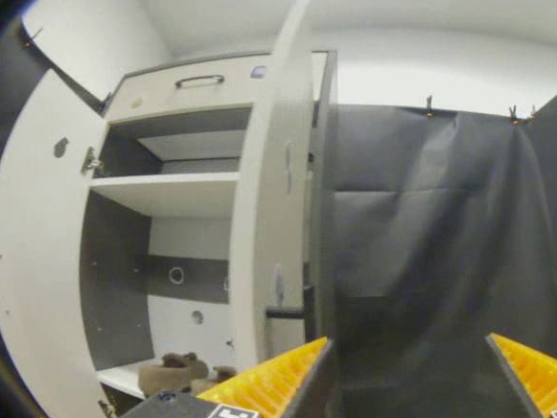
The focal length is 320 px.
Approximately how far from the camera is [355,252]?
0.933m

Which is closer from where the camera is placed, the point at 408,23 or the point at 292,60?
the point at 292,60

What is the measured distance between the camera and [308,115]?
1.447 ft

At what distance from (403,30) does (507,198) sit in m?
1.433

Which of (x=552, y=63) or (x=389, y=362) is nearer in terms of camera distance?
(x=389, y=362)

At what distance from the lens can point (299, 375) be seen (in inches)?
4.47

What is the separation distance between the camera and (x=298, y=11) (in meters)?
0.280

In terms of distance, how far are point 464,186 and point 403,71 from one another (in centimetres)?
82.3

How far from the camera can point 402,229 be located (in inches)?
35.92

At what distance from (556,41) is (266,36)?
2.044m

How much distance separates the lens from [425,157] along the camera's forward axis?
3.190ft

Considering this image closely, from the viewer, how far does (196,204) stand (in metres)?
0.676

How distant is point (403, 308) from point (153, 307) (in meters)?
0.741

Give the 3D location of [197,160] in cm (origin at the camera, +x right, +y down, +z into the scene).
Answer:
(-24.0, -14.9, 84.2)

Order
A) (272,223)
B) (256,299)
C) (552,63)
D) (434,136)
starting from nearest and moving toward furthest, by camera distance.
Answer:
1. (256,299)
2. (272,223)
3. (434,136)
4. (552,63)

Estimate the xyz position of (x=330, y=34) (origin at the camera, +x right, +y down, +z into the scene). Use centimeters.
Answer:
(20.1, -124.3, 164.2)

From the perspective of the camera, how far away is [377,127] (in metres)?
1.060

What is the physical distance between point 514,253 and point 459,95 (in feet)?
2.565

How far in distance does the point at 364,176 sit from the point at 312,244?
2.115ft

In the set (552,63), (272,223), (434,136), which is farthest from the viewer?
(552,63)

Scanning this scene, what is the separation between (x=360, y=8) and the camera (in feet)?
5.018

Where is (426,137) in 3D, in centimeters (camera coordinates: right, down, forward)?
(52.2, -30.7, 100.1)

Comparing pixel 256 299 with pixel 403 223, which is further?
pixel 403 223
